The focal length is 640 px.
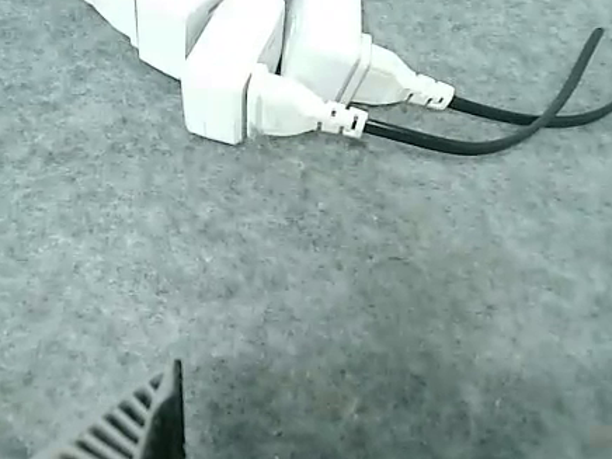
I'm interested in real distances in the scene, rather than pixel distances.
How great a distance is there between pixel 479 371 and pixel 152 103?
10.9 cm

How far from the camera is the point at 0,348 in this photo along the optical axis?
140 mm

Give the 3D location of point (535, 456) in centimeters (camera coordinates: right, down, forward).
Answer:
(5.5, 5.5, 15.7)

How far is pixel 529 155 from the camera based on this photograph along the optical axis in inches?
7.24

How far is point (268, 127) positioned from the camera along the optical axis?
0.557 feet

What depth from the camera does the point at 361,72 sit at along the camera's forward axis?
17.4cm

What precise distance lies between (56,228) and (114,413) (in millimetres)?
65

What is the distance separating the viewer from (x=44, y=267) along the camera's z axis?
0.149 metres

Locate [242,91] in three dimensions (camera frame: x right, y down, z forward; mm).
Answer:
(-16, -35, 163)

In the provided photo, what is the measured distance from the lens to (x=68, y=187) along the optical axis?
0.516ft

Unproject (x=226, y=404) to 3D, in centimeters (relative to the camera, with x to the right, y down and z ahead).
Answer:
(-1.8, 4.1, 14.6)

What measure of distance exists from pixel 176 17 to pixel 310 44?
1.39 inches

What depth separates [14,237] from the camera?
0.492 ft

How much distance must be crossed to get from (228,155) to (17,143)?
0.054 meters

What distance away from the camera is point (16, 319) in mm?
143

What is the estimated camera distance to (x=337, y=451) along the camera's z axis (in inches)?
5.80

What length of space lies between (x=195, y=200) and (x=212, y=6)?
0.174 ft

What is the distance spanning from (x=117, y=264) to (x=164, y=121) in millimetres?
42
